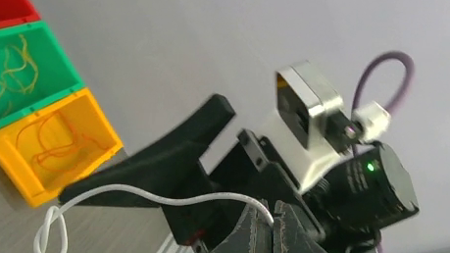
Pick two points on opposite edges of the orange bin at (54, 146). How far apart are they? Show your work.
Actual span ≈ 17.9 cm
Opposite edges: (8, 174), (103, 115)
Apparent span = √((103 - 8)² + (174 - 115)²) = 112 px
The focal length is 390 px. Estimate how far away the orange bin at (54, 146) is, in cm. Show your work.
Distance from the camera = focal length · actual span / apparent span = 390 · 17.9 / 112 = 62.3 cm
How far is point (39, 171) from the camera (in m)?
0.615
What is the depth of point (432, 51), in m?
0.672
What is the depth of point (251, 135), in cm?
27.2
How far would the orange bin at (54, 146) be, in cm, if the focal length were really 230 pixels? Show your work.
Distance from the camera = focal length · actual span / apparent span = 230 · 17.9 / 112 = 36.8 cm
